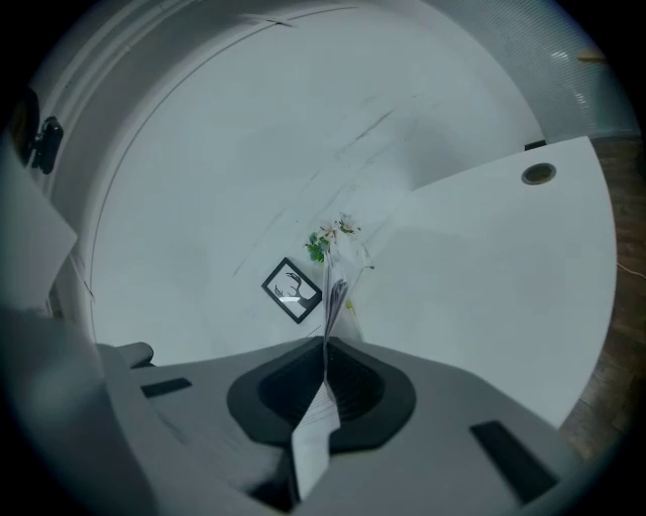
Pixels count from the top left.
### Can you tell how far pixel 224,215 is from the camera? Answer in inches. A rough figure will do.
20 in

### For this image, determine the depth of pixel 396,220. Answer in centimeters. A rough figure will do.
49 cm

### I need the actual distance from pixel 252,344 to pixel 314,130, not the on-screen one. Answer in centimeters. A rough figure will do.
94 cm

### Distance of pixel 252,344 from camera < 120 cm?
Yes

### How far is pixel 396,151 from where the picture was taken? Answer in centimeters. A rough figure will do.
52 cm

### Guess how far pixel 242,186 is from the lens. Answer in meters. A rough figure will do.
0.50 m

